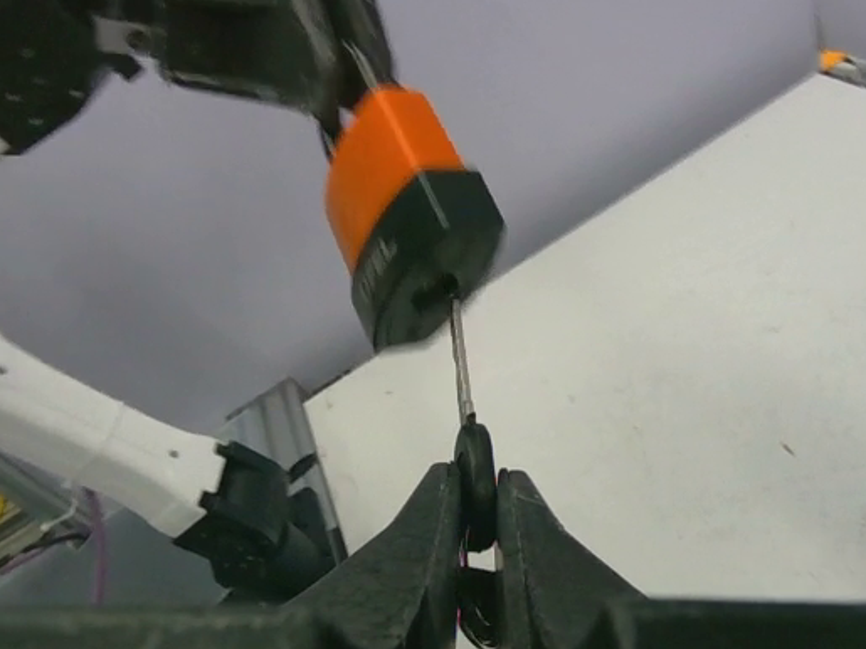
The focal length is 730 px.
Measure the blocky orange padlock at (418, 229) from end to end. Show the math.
Physical span: about 6.7 cm
Edge pixels: (371, 65), (445, 321)
Span in pixels = sqrt((445 - 371)^2 + (321 - 65)^2) = 266 px
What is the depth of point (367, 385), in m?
0.804
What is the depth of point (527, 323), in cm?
75.8
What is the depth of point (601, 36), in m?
0.768
